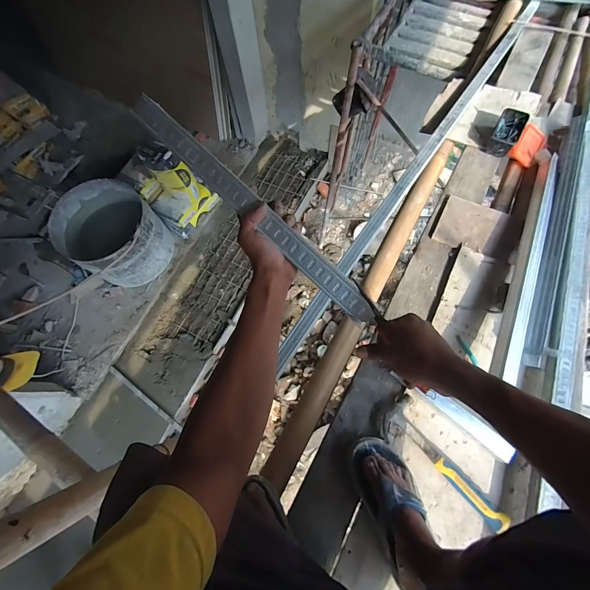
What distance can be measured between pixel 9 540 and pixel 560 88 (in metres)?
1.958

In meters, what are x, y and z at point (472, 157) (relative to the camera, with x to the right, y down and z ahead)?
(0.586, -0.454, 0.961)

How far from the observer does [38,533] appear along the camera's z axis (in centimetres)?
49.7

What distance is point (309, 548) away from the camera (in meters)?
0.573

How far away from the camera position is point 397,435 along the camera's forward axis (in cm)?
64.9

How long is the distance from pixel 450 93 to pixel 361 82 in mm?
560

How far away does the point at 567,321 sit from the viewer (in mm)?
673

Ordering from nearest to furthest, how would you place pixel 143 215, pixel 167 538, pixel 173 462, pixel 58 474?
pixel 167 538 → pixel 173 462 → pixel 58 474 → pixel 143 215

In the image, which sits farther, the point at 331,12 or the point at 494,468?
the point at 331,12

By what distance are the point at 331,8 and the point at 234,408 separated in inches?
108.84

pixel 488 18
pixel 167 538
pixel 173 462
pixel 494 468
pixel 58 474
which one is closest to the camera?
pixel 167 538

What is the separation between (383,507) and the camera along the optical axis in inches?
21.17

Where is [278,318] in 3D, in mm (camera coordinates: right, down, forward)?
(-23, 32, 395)

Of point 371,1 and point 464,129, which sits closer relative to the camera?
point 464,129

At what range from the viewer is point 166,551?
218 millimetres

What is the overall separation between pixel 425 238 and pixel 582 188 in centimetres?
45.3

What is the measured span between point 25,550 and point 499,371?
91.2 centimetres

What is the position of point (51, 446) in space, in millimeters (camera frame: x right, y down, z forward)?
(-667, 414, 796)

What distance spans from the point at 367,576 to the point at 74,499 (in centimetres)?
59.8

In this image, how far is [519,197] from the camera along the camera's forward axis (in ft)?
2.993

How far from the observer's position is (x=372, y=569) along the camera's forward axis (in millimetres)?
556

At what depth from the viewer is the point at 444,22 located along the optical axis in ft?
4.627

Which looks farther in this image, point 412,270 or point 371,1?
point 371,1
